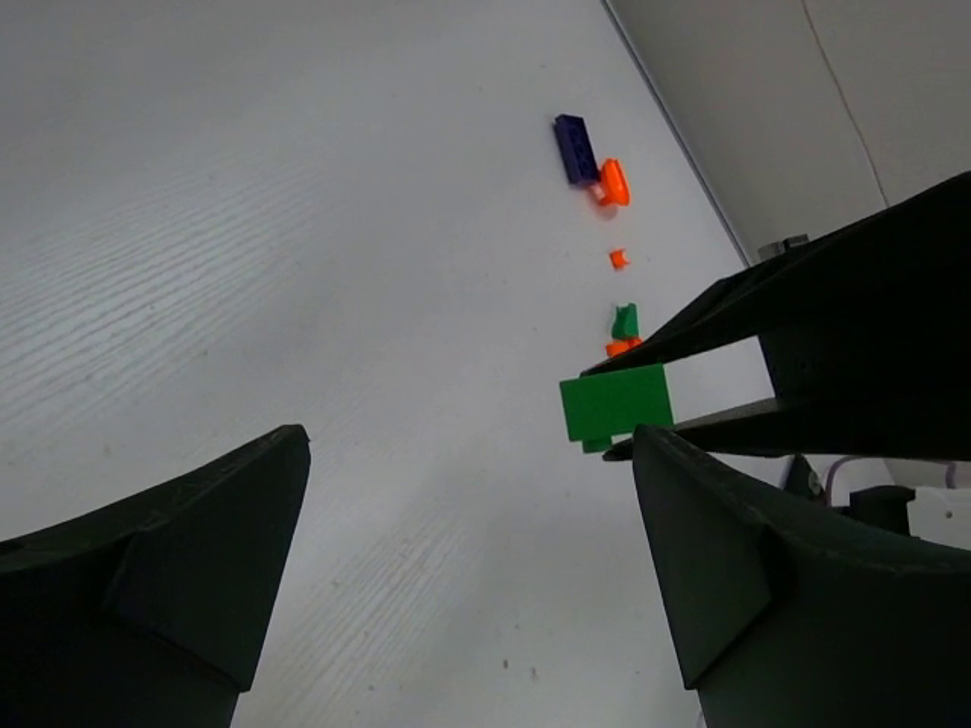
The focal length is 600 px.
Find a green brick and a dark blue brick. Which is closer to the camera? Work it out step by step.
Green brick: pixel (604, 405), depth ≈ 17.9 cm
Dark blue brick: pixel (568, 128), depth ≈ 53.5 cm
Compare the depths: 17.9 < 53.5
Answer: green brick
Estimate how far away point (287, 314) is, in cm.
34.0
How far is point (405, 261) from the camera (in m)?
0.402
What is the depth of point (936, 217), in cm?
14.7
